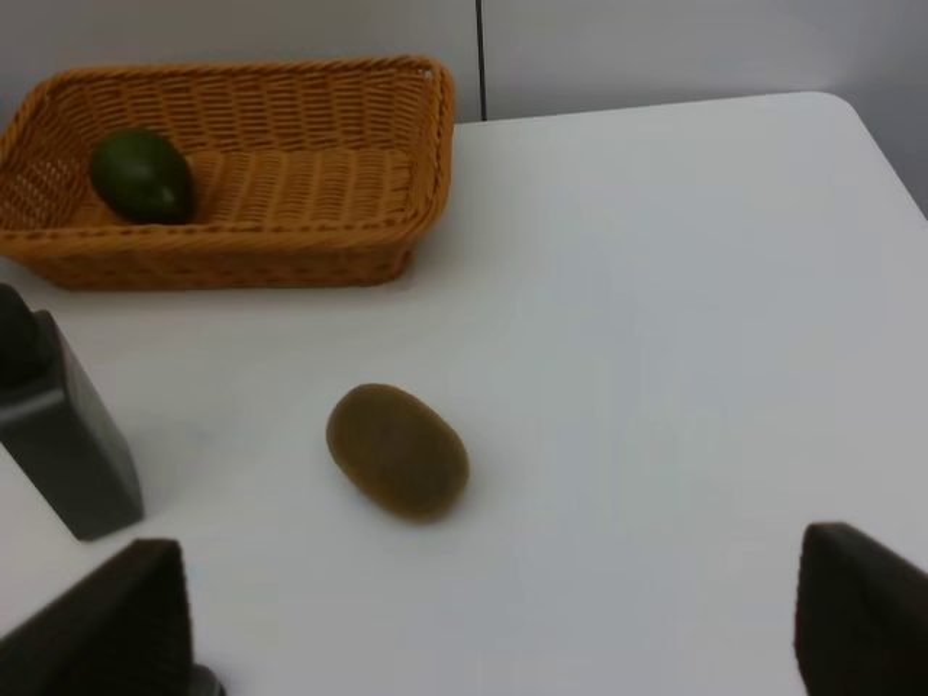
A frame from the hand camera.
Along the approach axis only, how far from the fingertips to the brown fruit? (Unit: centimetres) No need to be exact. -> 28 cm
